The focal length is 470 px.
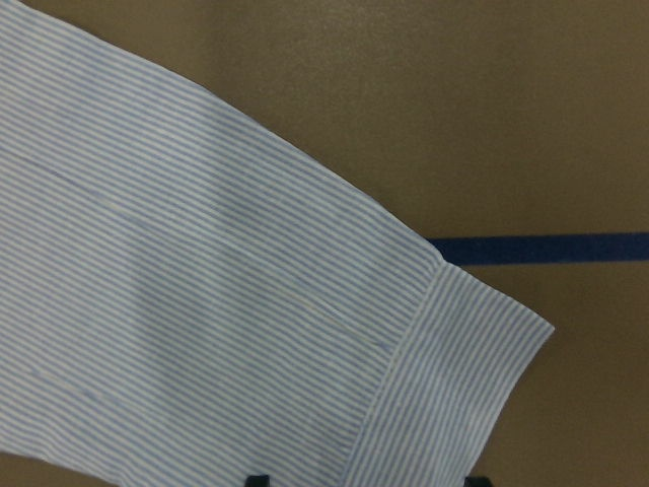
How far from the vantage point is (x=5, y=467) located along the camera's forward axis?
0.170 metres

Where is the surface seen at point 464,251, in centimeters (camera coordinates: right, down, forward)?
(4.9, 0.3, 16.7)

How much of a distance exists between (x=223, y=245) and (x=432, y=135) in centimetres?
8.4

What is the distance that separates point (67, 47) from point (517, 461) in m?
0.219

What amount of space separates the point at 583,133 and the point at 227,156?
0.127 metres

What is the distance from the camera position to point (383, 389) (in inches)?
6.58

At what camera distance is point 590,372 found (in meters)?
0.166

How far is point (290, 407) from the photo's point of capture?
168 millimetres

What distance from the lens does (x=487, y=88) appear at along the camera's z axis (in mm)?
166

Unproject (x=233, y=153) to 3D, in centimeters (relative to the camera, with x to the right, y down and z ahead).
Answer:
(-3.3, -3.2, 16.8)

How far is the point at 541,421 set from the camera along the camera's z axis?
0.166 metres

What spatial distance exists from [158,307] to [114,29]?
10.2cm

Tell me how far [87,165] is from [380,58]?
0.112 metres

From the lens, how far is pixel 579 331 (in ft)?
0.544

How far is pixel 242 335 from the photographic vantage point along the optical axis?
0.168 metres

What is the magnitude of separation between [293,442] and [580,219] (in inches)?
5.09

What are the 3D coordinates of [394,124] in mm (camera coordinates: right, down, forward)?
(25, -42, 167)

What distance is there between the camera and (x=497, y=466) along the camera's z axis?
0.167 m
